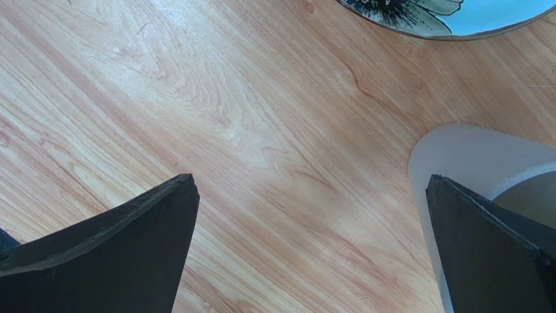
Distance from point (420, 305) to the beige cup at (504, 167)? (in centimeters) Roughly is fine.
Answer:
19 centimeters.
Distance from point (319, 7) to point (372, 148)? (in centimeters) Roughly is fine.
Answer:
10 centimeters.
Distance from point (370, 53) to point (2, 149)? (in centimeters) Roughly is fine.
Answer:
26 centimeters.
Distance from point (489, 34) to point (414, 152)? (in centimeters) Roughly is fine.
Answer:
8 centimeters.
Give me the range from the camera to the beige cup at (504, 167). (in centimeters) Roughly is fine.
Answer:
14 centimeters.
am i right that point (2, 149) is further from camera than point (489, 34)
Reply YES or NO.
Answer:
YES.
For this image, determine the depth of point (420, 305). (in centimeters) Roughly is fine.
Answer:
29 centimeters.
